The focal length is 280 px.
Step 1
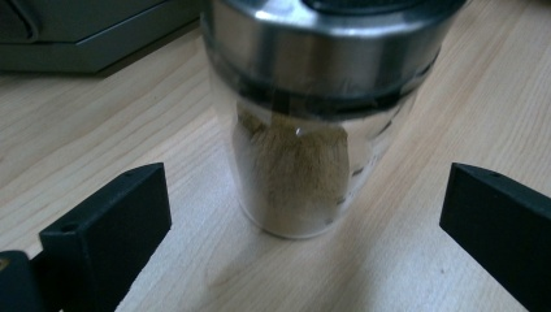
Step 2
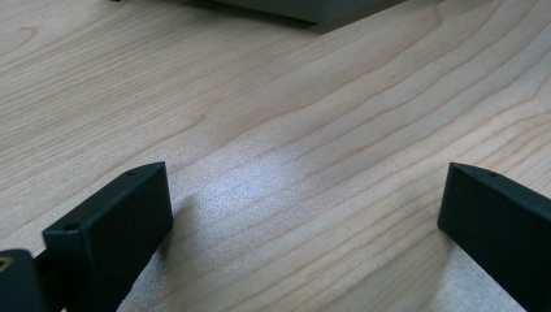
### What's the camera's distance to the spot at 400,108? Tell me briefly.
Roughly 0.152 meters from the viewpoint.

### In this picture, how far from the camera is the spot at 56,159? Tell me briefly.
I'd estimate 0.136 meters.

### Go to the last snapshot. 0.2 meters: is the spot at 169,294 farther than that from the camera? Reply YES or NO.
NO

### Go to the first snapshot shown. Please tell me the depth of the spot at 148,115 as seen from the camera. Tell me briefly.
Around 0.190 meters.

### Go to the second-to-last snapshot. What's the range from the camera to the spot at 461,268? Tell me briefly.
Looks like 0.130 meters.

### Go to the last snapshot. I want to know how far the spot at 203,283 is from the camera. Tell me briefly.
Estimated at 0.113 meters.

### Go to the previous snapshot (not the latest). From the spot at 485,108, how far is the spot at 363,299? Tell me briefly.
roughly 0.149 meters

